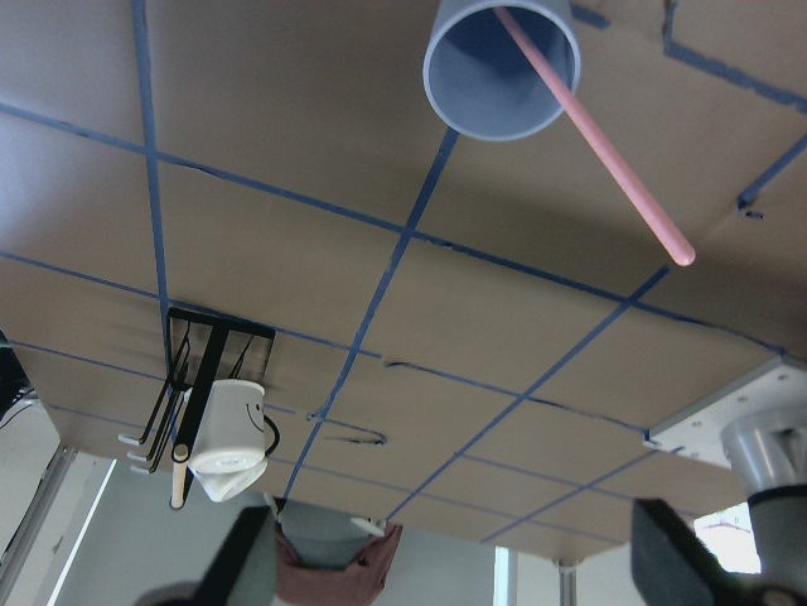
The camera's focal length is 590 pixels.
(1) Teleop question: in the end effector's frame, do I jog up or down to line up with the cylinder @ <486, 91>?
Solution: You'd move up.
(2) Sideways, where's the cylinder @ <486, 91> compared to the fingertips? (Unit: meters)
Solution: Roughly 0.03 meters to the right.
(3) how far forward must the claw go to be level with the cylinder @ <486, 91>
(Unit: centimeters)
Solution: Estimated 19 centimeters.
